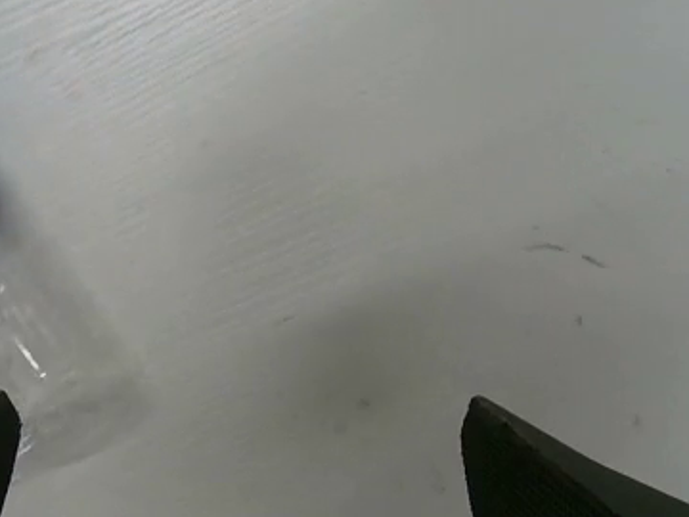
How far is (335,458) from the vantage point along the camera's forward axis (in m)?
0.336

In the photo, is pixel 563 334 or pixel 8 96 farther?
pixel 563 334

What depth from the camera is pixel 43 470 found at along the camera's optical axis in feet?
1.068

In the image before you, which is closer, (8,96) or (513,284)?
(8,96)

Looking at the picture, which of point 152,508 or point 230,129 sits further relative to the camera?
point 152,508

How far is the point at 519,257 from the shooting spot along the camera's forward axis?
0.326 meters

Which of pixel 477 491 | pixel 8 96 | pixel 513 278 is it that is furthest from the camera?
pixel 513 278

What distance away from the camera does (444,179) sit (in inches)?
12.49

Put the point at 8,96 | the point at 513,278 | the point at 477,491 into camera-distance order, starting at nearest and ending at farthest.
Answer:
the point at 477,491, the point at 8,96, the point at 513,278

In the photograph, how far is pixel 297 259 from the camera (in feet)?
1.044

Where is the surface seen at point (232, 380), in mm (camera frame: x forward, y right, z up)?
(325, -49, -54)

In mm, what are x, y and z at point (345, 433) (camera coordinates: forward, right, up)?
(334, 0, -79)

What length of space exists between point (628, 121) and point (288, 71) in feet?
0.456

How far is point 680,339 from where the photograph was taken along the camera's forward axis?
1.112 ft

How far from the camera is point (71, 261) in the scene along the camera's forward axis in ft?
1.017

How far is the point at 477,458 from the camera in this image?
139mm

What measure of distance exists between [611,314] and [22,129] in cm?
26.0

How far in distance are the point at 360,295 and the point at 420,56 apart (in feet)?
0.325

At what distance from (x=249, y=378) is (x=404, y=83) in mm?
139

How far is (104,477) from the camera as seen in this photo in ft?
1.077

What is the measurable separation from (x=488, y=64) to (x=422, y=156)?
0.044 metres

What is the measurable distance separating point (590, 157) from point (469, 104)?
5.5 cm

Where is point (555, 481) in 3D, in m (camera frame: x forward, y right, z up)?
(0.101, 0.028, -0.030)
